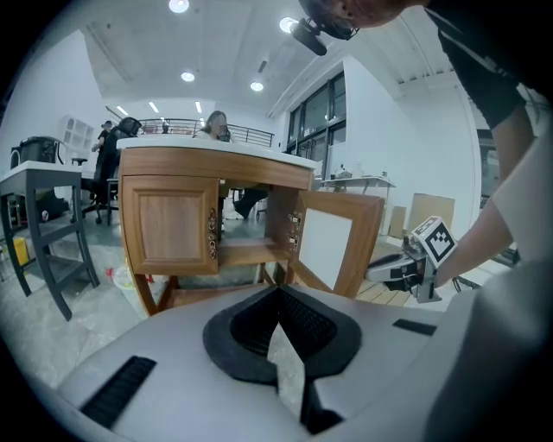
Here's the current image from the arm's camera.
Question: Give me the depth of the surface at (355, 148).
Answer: Maybe 224 centimeters.

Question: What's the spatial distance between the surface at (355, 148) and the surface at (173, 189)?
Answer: I get 303 centimeters.

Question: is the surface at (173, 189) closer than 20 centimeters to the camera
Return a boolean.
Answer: False

